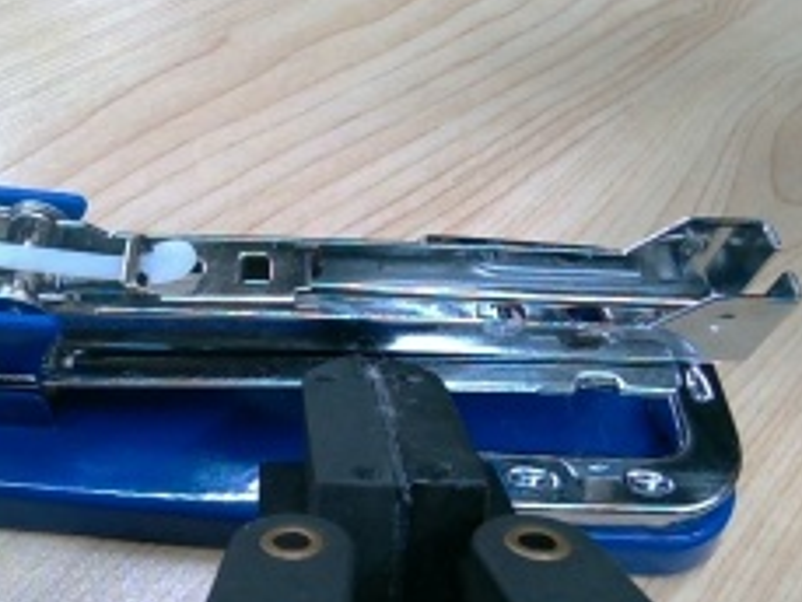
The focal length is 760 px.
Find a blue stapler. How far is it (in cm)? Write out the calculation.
Position in the image: (96, 351)
Endpoints: (154, 538), (172, 237)
Span in pixels = sqrt((172 - 154)^2 + (538 - 237)^2) = 302 px
Physical span: about 4.3 cm
Distance = focal length * physical span / span in pixels = 760 * 4.3 / 302 = 10.8 cm
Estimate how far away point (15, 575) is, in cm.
11.1
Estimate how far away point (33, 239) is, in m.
0.10
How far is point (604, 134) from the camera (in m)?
0.19
